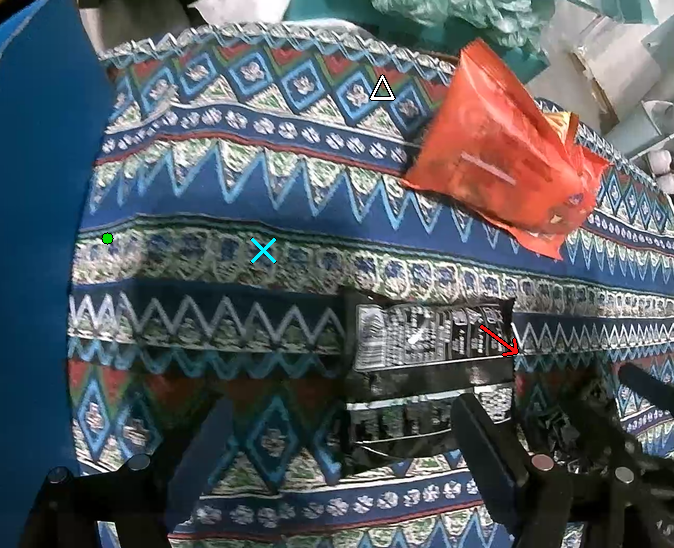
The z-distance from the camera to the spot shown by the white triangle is 194 mm.
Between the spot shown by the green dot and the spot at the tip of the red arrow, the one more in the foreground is the spot shown by the green dot.
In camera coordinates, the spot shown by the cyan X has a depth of 153 mm.
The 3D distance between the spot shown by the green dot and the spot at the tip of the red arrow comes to 260 mm.
